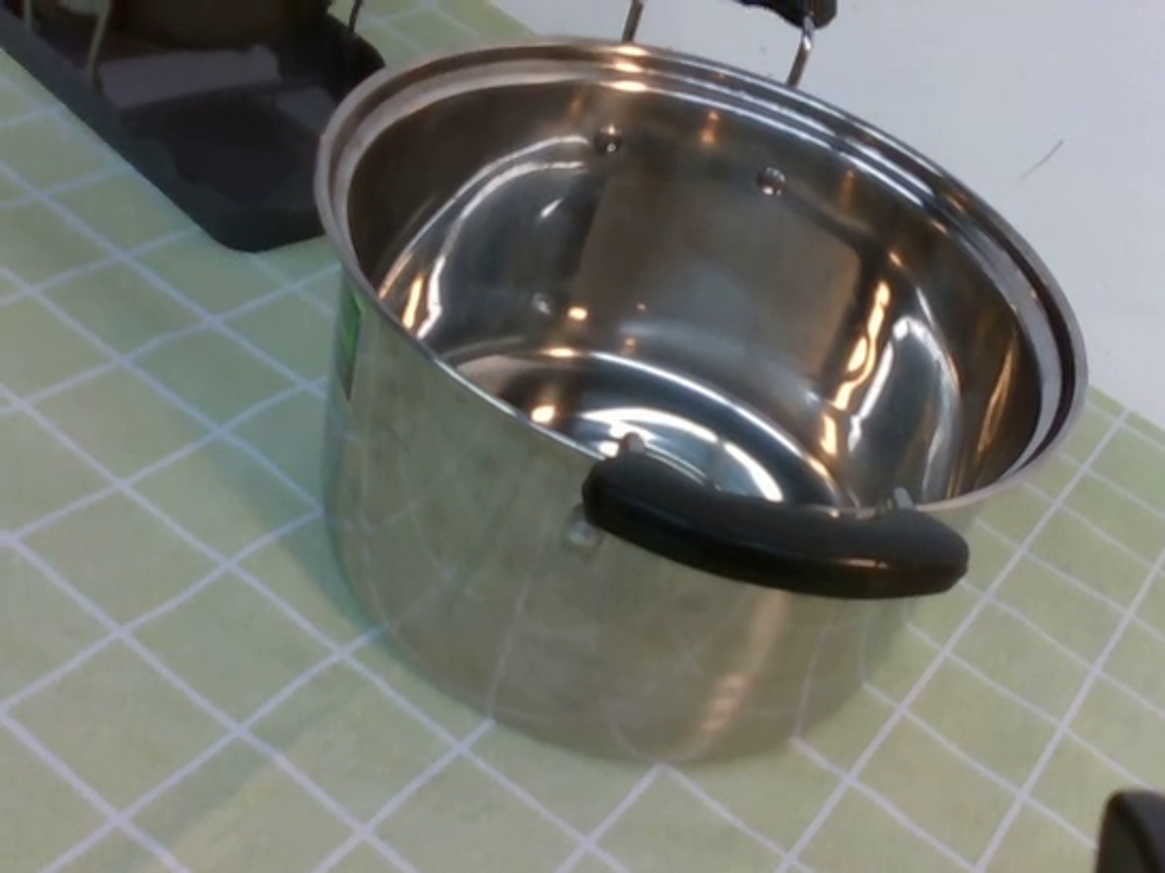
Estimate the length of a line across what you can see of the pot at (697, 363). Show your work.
Real size ~ 22.8 cm
Opposite edges: (328, 446), (1077, 327)
Apparent size = sqrt((1077 - 328)**2 + (446 - 327)**2) = 758 px
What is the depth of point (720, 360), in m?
0.528
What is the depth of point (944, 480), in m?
0.444
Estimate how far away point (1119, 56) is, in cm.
56.9
